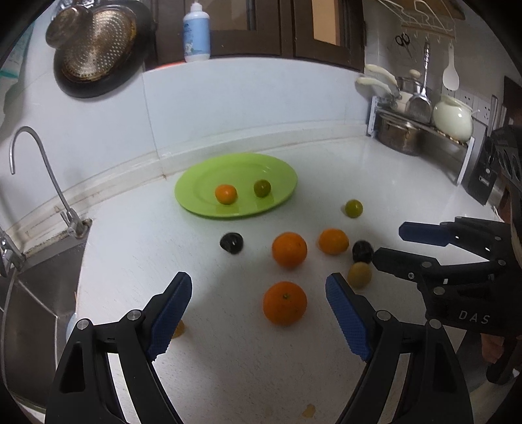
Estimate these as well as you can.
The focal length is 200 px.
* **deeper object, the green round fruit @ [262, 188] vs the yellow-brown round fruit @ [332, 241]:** The green round fruit.
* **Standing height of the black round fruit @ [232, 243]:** 23mm.
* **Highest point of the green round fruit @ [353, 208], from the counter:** 24mm.
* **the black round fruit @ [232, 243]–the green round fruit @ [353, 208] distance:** 184mm.
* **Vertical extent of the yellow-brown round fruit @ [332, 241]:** 29mm.
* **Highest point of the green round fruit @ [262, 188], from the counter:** 29mm.
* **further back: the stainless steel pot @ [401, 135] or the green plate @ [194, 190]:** The stainless steel pot.
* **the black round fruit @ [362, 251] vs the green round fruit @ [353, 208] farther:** The green round fruit.
